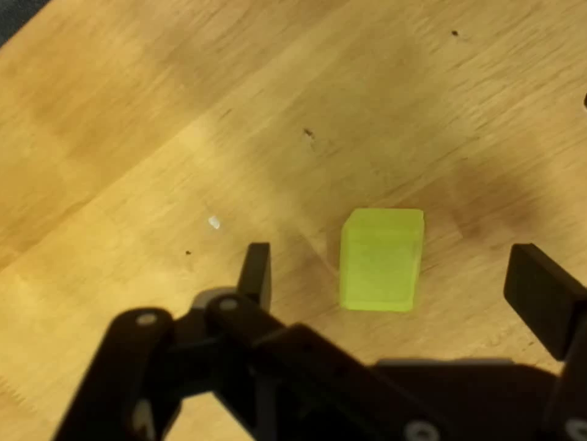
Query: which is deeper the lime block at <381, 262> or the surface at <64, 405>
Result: surface at <64, 405>
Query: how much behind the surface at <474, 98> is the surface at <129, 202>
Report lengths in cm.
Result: 2.9
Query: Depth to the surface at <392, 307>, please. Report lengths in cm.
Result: 16.9
